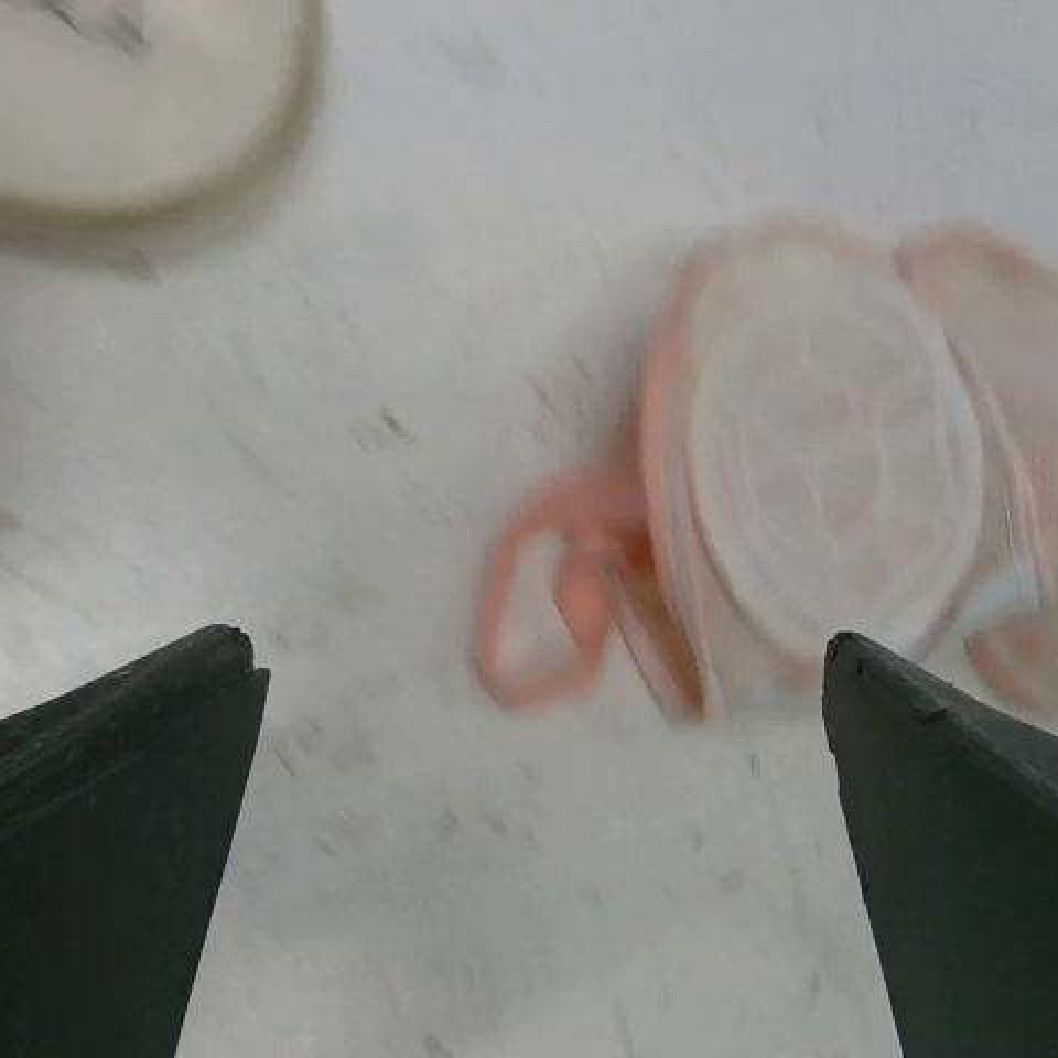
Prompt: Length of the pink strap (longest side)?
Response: 0.086 meters

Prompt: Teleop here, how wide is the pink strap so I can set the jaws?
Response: 0.046 meters

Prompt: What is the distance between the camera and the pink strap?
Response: 0.335 meters

